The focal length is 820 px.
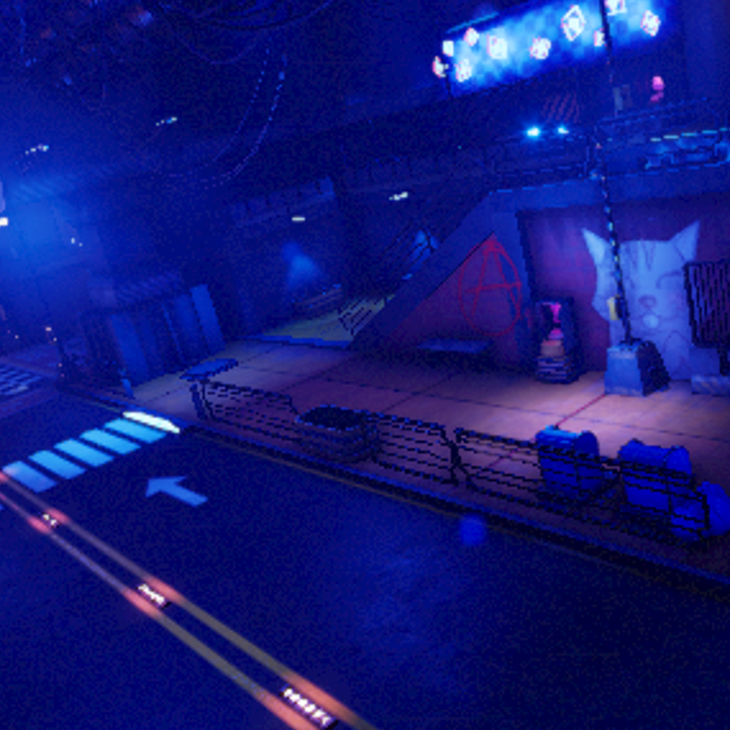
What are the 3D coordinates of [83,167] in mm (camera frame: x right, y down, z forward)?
(-9724, -6823, 28413)

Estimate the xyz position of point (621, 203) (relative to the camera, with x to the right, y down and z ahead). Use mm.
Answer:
(5591, -3526, 17874)

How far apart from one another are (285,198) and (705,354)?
20.9 metres

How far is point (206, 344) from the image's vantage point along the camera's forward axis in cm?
3194

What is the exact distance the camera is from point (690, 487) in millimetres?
11629

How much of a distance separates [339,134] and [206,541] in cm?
2245

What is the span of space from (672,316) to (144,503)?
1284 cm

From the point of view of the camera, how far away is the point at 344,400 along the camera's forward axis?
22.7 metres

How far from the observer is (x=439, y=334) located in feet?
78.1

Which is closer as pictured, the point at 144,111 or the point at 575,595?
the point at 575,595

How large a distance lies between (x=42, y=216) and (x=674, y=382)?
39.3m

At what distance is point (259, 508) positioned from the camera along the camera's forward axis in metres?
17.6

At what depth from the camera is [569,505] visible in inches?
554

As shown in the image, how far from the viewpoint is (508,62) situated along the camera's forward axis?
34347 mm

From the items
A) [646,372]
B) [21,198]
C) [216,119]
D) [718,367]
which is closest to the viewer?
[718,367]

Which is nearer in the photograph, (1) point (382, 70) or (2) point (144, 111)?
(2) point (144, 111)

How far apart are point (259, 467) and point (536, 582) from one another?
9104mm

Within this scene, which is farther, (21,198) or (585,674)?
(21,198)

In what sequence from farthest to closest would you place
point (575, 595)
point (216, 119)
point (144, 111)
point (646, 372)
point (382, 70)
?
1. point (382, 70)
2. point (216, 119)
3. point (144, 111)
4. point (646, 372)
5. point (575, 595)

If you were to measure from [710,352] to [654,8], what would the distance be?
1736cm

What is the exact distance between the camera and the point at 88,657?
1360cm

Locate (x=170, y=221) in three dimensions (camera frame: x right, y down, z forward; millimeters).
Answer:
(-7769, -5744, 32833)

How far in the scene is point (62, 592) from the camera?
16.1 metres
